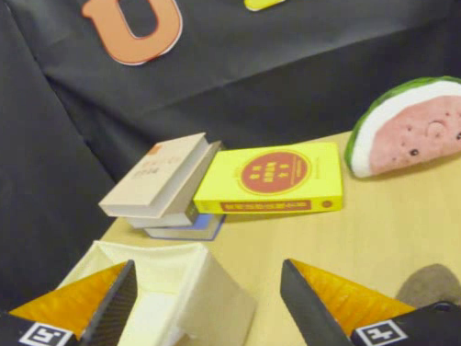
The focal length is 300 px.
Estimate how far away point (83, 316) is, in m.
0.081
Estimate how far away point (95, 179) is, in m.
1.024
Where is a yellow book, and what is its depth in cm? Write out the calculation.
Pixel: (271, 179)
Opposite edges: (203, 180), (342, 176)
Span in the image = √((342 − 203)² + (180 − 176)²) = 139 px
Real span ≈ 26.3 cm
Distance = focal length × real span / span in the image = 300 × 26.3 / 139 = 56.8 cm
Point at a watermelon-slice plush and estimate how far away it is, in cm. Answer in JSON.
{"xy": [434, 115], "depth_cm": 40.0}
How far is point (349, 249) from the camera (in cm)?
37.0
